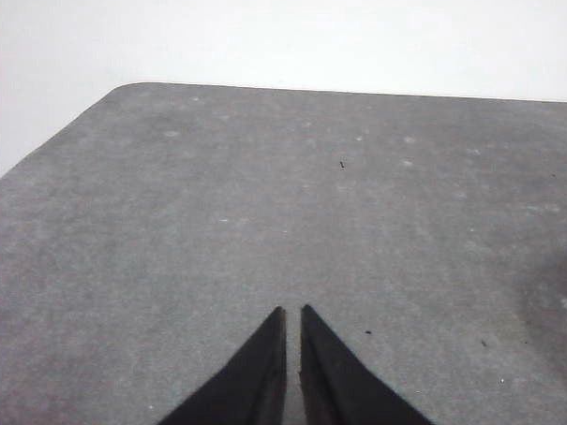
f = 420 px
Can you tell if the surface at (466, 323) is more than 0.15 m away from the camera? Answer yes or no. yes
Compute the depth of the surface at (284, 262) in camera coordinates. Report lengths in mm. About 333 mm.
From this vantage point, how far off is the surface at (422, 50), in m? About 0.681 m from the camera.
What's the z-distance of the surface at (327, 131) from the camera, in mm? Estimated at 570 mm.
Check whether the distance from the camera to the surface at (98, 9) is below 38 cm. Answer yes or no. no
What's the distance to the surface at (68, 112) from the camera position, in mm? Somewhere near 736 mm.
